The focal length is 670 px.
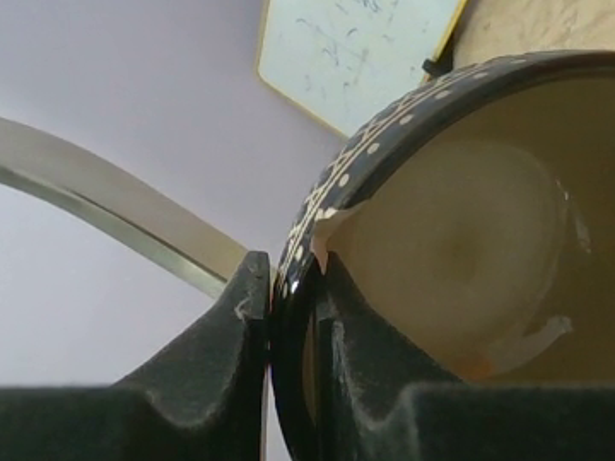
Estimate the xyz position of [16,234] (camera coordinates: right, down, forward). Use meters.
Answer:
(-0.379, 0.005, 0.866)

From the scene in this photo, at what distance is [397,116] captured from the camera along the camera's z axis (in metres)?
0.126

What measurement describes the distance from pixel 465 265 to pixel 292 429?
7.1cm

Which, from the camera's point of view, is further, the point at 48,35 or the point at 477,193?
the point at 48,35

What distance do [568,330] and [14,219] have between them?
0.825 metres

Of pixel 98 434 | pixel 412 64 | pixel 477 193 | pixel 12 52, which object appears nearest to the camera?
pixel 98 434

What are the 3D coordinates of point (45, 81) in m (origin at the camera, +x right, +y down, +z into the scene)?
(-0.344, -0.196, 0.863)

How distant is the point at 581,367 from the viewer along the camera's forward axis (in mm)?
169

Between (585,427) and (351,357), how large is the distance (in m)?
0.054

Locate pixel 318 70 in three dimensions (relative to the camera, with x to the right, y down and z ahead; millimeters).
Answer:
(13, -193, 800)

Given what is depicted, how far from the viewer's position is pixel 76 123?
2.852ft

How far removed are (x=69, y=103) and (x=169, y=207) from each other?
0.729 m

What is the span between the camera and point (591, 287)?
6.61 inches

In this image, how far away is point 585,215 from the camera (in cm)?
16.4

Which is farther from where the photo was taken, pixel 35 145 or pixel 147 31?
pixel 147 31

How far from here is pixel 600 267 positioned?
0.166 m

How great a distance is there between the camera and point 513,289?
0.569 feet

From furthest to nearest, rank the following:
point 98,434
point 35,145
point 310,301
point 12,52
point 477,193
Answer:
point 12,52 → point 35,145 → point 477,193 → point 310,301 → point 98,434

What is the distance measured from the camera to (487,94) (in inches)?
4.53

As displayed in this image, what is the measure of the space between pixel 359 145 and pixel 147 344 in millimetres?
814

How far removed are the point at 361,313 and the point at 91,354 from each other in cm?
84.8

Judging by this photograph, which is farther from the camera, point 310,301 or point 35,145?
point 35,145

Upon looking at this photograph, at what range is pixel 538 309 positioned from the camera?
0.569 ft
